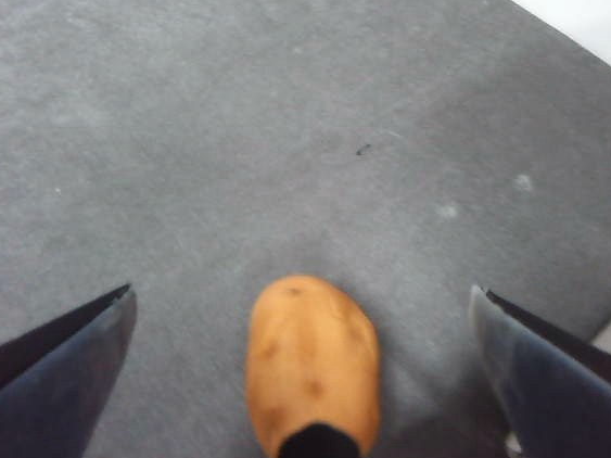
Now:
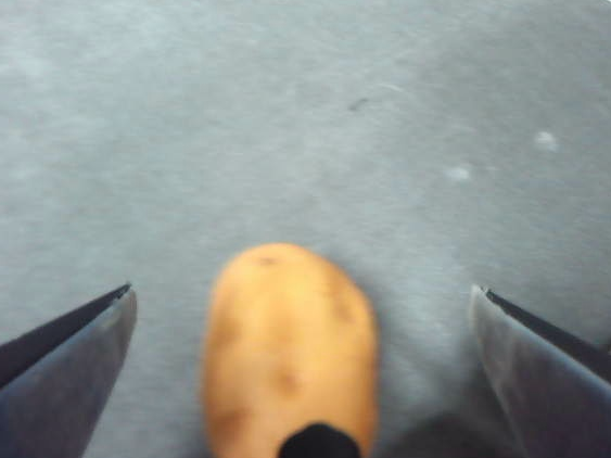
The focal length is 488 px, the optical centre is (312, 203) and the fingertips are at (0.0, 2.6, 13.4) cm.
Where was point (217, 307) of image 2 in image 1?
[256, 326]
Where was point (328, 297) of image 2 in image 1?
[342, 320]
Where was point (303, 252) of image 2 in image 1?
[321, 283]
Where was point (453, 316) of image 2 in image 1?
[442, 335]
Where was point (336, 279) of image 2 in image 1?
[348, 304]
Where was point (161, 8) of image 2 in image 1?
[195, 62]
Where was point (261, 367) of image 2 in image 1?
[293, 375]
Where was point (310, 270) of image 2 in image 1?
[327, 298]
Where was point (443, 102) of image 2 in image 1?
[436, 147]
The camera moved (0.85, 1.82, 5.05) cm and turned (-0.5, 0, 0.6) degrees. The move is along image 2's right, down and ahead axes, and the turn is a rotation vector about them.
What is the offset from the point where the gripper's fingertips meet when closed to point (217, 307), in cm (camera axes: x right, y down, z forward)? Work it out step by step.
In image 1: (256, 326)
Lens distortion: small
Corrected for the turn = (256, 326) rotated by (0.5, 0, -0.6) degrees = (257, 322)
Disparity in x = 257 - 217 = 40 px
Pixels from centre = 257 - 312 = -55 px
Depth = (focal length * move right - pixels from centre * move ahead) / disparity = (488 * 0.85 - (-55) * 5.05) / 40 = (414.8 - (-277.75)) / 40 = 692.55 / 40 = 17.3 cm
Right of the camera = (x - centre x) * depth / focal length = (217 - 312) * 17.3 / 488 = -3.4 cm
Down from the camera = (y - centre y) * depth / focal length = (307 - 203) * 17.3 / 488 = 3.7 cm
From the fingertips = (right, down, depth) - fingertips = (-3.4, 3.7, 17.3) - (0.0, 2.6, 13.4) = (-3.4, 1.1, 3.9) cm
Would closing now pinch that exact spot? no
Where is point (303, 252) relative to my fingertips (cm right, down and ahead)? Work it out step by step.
In image 1: (321, 283)
Lens distortion: small
Corrected for the turn = (321, 283) rotated by (0.5, 0, -0.6) degrees = (322, 279)
Disparity in y = 279 - 252 = 27 px
Pixels from centre = 279 - 203 = 76 px
Depth = (focal length * move down - pixels from centre * move ahead) / disparity = (488 * 1.82 - 76 * 5.05) / 27 = (888.16 - 383.8) / 27 = 504.36 / 27 = 18.7 cm
Right of the camera = (x - centre x) * depth / focal length = (303 - 312) * 18.7 / 488 = -0.3 cm
Down from the camera = (y - centre y) * depth / focal length = (252 - 203) * 18.7 / 488 = 1.9 cm
From the fingertips = (right, down, depth) - fingertips = (-0.3, 1.9, 18.7) - (0.0, 2.6, 13.4) = (-0.3, -0.7, 5.3) cm
Would closing now pinch that exact spot? no
